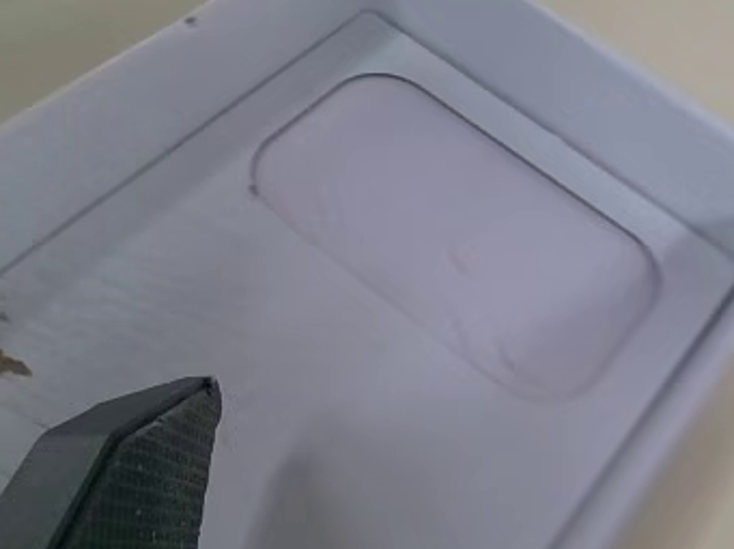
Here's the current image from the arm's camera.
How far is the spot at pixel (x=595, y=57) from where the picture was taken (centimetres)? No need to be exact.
around 15 centimetres
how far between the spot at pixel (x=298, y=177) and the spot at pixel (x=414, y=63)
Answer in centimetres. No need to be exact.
around 4 centimetres
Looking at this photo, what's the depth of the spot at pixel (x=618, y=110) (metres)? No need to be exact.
around 0.15 metres
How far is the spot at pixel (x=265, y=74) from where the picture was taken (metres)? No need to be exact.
around 0.16 metres
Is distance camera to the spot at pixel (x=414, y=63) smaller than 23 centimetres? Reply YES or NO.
YES
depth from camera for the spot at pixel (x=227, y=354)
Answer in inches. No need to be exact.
around 5 inches
